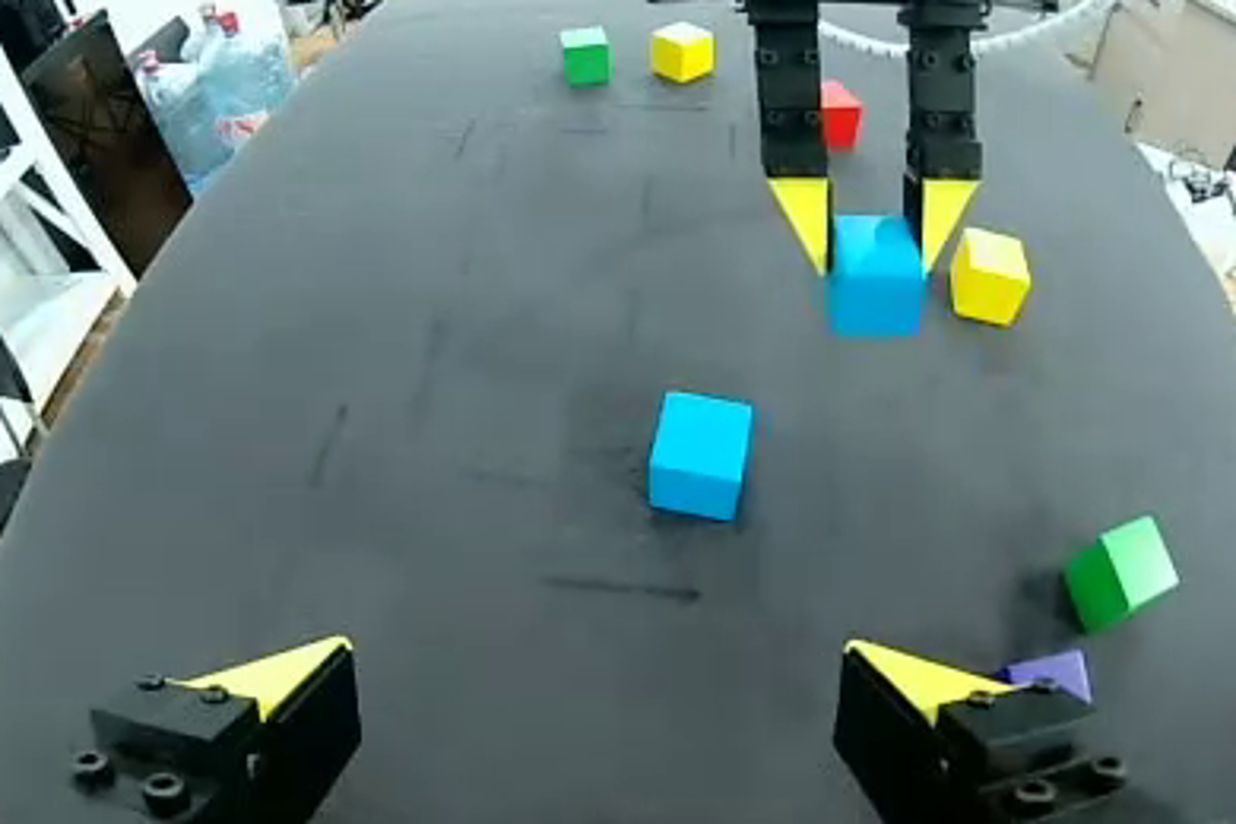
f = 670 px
How wide must the gripper open to fit around the small light blue cube at (701,432)?
a) 0.124 m
b) 0.029 m
c) 0.060 m
d) 0.259 m
-> b
The yellow cube at (990,267) is how far from the green cube at (1123,568)?
a) 0.143 m
b) 0.066 m
-> a
The yellow cube at (990,267) or the green cube at (1123,568): which one is farther away from the camera?
a) the green cube
b) the yellow cube
-> b
What's the distance to the small light blue cube at (701,432) from the camera position?
a) 0.109 m
b) 0.218 m
c) 0.433 m
-> b
